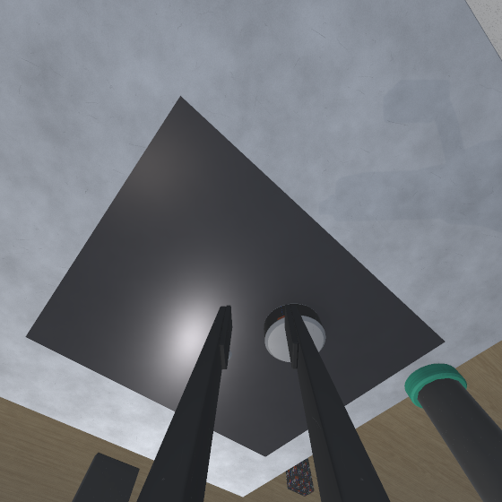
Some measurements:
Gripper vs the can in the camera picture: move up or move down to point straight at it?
down
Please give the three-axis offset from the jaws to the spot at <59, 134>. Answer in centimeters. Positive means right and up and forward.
-21.2, 9.6, 18.3
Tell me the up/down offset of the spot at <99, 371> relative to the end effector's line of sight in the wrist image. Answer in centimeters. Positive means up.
-26.0
